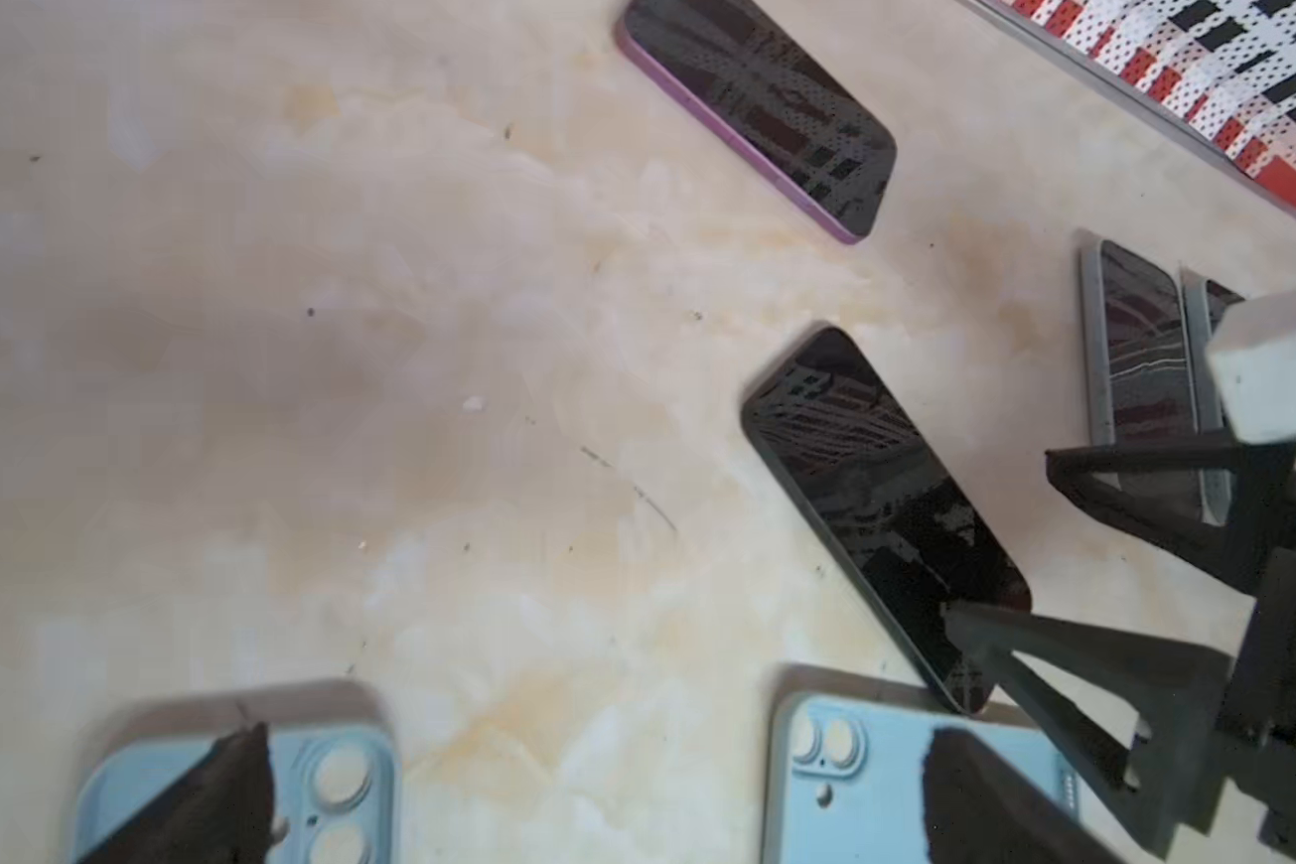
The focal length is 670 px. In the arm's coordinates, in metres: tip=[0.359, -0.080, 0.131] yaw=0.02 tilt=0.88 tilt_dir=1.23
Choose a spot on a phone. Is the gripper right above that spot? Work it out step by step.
Phone: at (707, 45)
Going straight down, the gripper lands at: (433, 708)
Gap right in the image ≈ 0.098 m
Gap up in the image ≈ 0.253 m
Image right, in the arm's axes = (cos(yaw), sin(yaw)) = (cos(0.02), sin(0.02)) = (1.000, 0.020)
Image up, in the arm's axes = (-sin(yaw), cos(yaw)) = (-0.020, 1.000)
Move = gap right × image right + gap up × image up = 0.098 × (1.000, 0.020) + 0.253 × (-0.020, 1.000) = (0.093, 0.255) m
New position = tip + move = (0.359, -0.080) + (0.093, 0.255) = (0.452, 0.175) m
Length of the move = √(0.093² + 0.255²) = 0.271 m
Lined up (within 0.02 m)? 0.271 ≥ 0.02, so no
